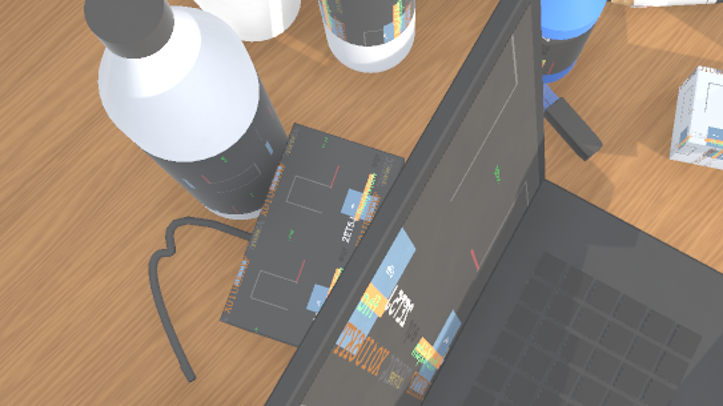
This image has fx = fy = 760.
- Is the spot at (368, 366) nearer to the camera than the spot at (559, 205), or the other way round?
- The spot at (368, 366)
- Estimate the distance from the camera to the spot at (83, 25). In cm, please.
- ~53.9 cm
- Is the spot at (41, 71) further away from the camera than the spot at (595, 317)?
- Yes
- Camera distance of the spot at (489, 313) (cm)?
- ~46.4 cm
- Tell me the distance between the camera and the spot at (602, 330). In cm, please.
- ~45.7 cm
